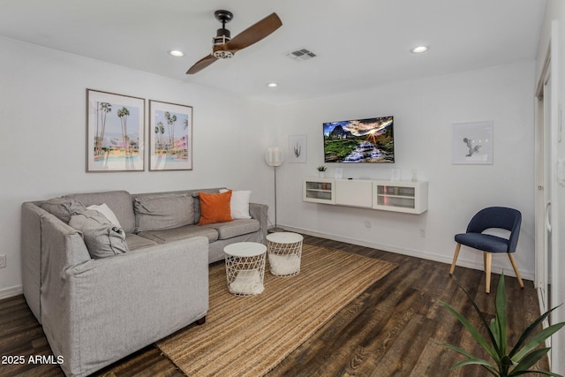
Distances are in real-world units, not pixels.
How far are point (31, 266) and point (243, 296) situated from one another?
1.79m

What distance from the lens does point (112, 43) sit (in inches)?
113

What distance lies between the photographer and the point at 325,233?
5.07 m

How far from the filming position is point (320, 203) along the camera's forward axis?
5.06 metres

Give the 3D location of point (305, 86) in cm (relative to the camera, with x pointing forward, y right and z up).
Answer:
(437, 33, 150)

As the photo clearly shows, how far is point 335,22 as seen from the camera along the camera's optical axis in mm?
2443

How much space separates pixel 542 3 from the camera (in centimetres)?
214

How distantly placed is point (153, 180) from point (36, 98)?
4.73ft

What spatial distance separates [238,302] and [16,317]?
1.82 m

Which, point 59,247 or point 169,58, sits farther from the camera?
point 169,58

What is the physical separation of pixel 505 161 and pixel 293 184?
3137mm

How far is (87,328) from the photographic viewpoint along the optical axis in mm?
1701

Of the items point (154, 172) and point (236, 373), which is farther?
point (154, 172)

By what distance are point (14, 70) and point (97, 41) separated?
0.84 m

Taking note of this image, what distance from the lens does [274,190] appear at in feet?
18.5

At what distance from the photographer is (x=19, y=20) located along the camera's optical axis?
2.46m

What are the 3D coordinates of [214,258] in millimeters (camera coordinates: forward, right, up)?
(3555, -821, -837)

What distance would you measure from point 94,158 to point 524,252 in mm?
4908

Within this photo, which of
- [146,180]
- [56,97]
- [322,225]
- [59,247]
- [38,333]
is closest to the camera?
[59,247]

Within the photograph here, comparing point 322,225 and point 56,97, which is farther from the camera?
point 322,225

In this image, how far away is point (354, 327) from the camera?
2.30 meters

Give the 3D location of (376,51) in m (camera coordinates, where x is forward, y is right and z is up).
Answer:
(3.04, 0.97, 1.41)

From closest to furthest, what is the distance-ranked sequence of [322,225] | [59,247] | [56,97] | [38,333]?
[59,247] < [38,333] < [56,97] < [322,225]
